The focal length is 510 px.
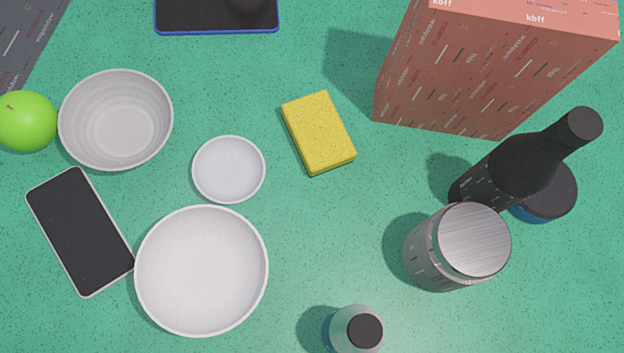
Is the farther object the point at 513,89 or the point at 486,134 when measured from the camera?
the point at 486,134

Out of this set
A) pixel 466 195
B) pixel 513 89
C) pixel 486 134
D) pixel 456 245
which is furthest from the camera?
pixel 486 134

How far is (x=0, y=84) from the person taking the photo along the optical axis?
1583 millimetres

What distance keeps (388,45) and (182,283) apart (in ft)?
1.318

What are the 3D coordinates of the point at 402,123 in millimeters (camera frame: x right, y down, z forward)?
(114, -66, 636)

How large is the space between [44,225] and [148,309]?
6.32 inches

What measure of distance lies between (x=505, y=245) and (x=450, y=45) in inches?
7.71

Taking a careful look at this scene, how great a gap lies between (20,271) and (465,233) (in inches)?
18.44

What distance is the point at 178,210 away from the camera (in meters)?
0.537

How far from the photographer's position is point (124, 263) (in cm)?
55.0

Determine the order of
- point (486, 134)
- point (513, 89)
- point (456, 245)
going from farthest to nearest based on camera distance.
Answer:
point (486, 134), point (513, 89), point (456, 245)

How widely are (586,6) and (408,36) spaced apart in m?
0.153

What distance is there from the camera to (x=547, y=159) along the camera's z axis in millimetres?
444

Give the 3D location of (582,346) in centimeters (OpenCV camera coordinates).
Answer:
(31.0, 19.5, 57.9)

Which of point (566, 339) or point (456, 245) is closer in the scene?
point (456, 245)

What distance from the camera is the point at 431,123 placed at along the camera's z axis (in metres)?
0.623

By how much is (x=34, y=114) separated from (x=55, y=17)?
134.1 cm

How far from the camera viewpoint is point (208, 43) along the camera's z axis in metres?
0.654

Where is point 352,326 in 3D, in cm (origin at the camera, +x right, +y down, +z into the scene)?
(3.5, 13.0, 43.6)

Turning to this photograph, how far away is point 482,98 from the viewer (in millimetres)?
552

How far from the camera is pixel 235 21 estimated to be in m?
0.658

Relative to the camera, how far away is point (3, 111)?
0.534m
